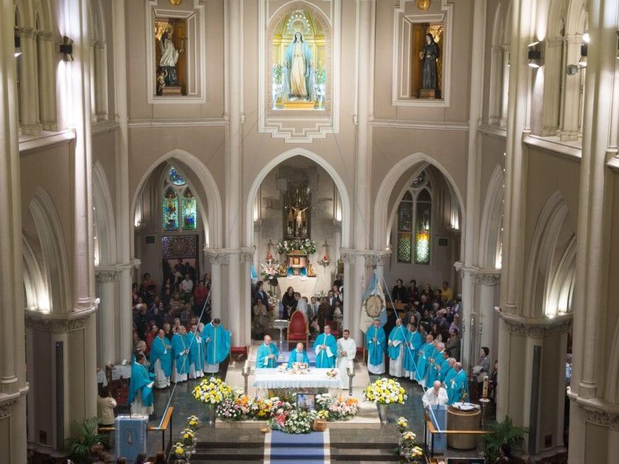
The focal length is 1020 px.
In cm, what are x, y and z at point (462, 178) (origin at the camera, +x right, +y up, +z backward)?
(351, 123, -2342)

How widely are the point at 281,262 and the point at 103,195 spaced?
9.24 metres

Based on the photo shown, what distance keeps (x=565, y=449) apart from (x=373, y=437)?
3.63 m

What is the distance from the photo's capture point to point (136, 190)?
2358cm

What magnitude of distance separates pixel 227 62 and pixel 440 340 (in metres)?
8.30

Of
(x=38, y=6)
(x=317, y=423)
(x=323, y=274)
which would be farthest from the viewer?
(x=323, y=274)

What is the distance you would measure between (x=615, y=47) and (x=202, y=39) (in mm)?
12744

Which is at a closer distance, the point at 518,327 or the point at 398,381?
the point at 518,327

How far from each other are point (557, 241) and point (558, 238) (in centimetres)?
8

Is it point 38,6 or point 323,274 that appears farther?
point 323,274

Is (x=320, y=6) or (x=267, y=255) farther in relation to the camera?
(x=267, y=255)

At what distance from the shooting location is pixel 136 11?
2327 centimetres

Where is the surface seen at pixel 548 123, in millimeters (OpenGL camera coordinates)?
(4066, 1851, -17338)

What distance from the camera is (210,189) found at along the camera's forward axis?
2468 cm

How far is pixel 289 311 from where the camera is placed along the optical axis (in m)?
27.6

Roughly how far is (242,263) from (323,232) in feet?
20.8

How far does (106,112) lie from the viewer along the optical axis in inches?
865

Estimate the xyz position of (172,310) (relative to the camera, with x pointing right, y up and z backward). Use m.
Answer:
(-3.65, -2.10, -27.07)

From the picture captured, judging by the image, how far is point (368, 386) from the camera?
71.8 feet

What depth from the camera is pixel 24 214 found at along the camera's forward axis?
1578cm

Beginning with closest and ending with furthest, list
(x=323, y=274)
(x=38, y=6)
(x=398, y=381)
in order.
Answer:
1. (x=38, y=6)
2. (x=398, y=381)
3. (x=323, y=274)

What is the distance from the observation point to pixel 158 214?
31.3 meters

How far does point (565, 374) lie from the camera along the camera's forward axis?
62.3 ft
